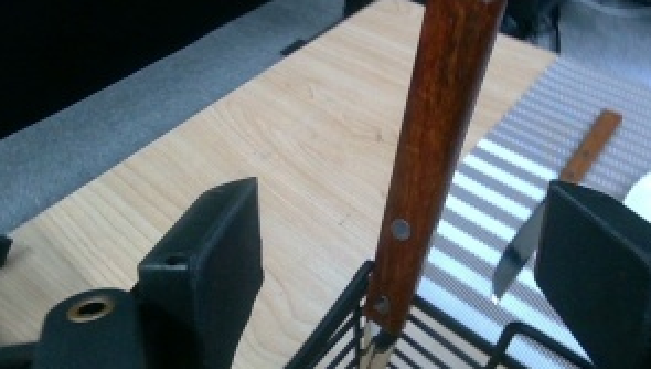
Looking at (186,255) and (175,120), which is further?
(175,120)

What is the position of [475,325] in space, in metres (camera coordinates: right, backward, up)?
(0.086, -0.269, -0.081)

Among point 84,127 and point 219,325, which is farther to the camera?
point 84,127

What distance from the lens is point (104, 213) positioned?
35.0 cm

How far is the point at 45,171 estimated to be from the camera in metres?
1.284

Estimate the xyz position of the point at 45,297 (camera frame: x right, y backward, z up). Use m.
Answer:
(-0.174, -0.306, -0.070)

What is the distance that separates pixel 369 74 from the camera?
44.5 centimetres

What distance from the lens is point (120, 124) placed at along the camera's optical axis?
1.388 m

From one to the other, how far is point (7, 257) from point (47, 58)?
91.2cm

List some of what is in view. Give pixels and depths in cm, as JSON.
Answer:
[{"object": "wooden-handled knife", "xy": [588, 149], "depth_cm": 34.6}, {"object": "striped placemat", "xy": [570, 102], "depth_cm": 39.9}]

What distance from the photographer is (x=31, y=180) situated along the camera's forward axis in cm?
126.2

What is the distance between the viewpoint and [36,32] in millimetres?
1040

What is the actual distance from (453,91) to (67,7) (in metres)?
1.175

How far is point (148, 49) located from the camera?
123.9cm

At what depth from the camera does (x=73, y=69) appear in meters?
1.136

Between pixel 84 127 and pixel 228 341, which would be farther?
pixel 84 127

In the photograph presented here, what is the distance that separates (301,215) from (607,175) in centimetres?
22.6

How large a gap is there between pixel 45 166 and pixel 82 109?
23.8 centimetres
